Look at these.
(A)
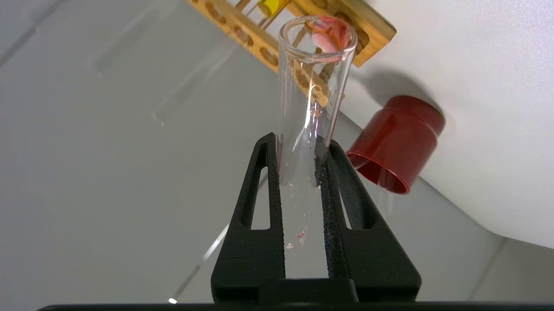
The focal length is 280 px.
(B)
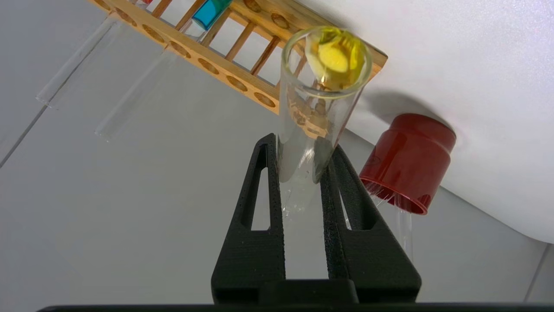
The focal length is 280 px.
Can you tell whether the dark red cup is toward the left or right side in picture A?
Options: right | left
right

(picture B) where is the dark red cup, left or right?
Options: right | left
right

